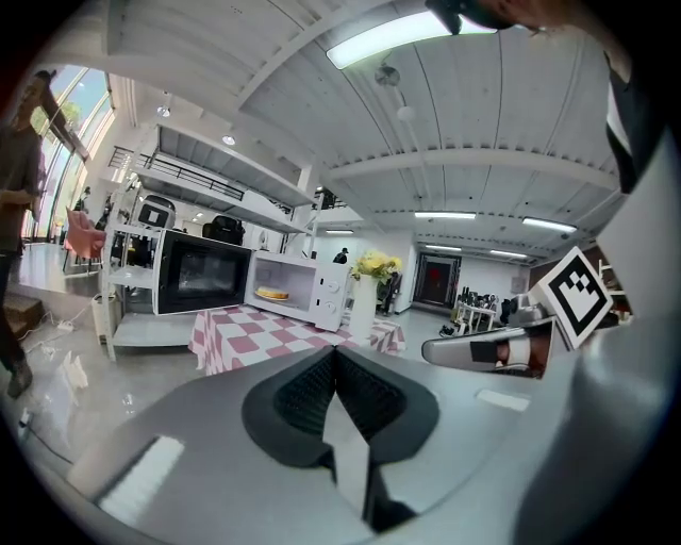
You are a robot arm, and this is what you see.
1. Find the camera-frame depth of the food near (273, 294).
63.3 cm
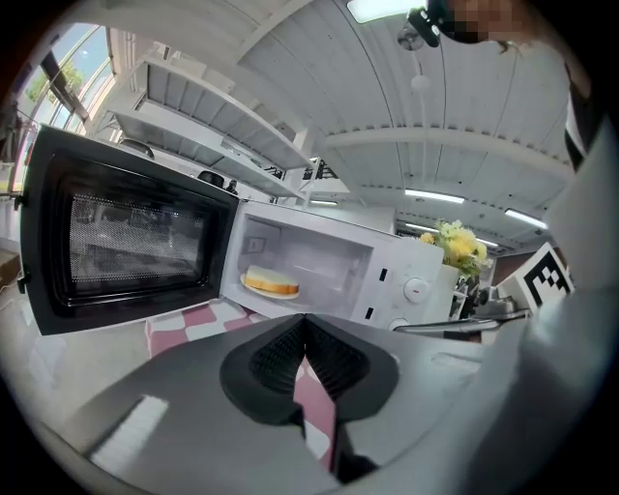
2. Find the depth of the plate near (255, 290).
28.4 cm
